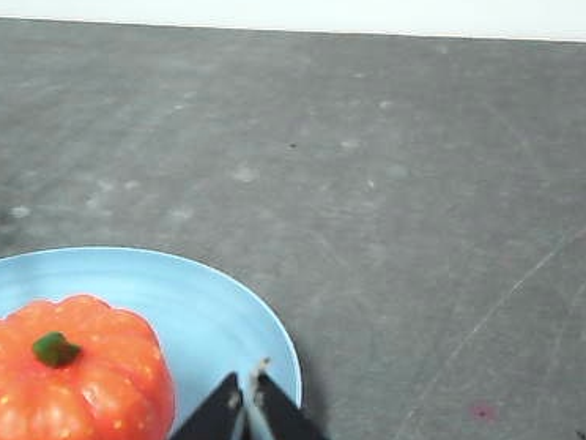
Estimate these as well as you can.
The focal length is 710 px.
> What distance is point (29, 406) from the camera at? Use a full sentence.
From the lens, point (29, 406) is about 8.5 inches away.
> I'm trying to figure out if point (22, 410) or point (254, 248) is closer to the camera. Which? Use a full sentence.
Looking at point (22, 410) and point (254, 248), what sits nearer the lens is point (22, 410).
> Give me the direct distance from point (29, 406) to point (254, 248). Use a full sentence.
Point (29, 406) and point (254, 248) sit about 7.7 inches from each other.
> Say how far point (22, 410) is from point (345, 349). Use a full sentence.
The actual distance between point (22, 410) and point (345, 349) is close to 6.0 inches.
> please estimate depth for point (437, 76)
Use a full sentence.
Along the camera's viewing axis, point (437, 76) is 24.9 inches out.
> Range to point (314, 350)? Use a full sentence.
Point (314, 350) has a depth from the camera of 12.7 inches.
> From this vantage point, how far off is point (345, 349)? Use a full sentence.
The camera sees point (345, 349) at a depth of 12.7 inches.
